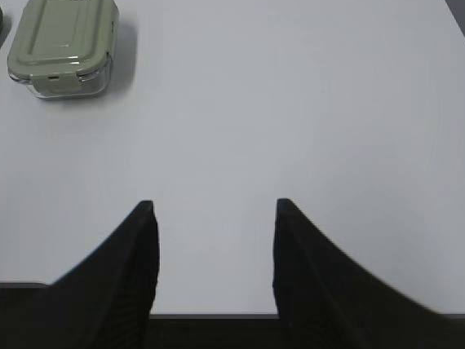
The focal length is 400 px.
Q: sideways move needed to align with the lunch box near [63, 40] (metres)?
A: left by 0.149 metres
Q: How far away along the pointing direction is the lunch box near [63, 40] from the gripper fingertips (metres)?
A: 0.329 metres
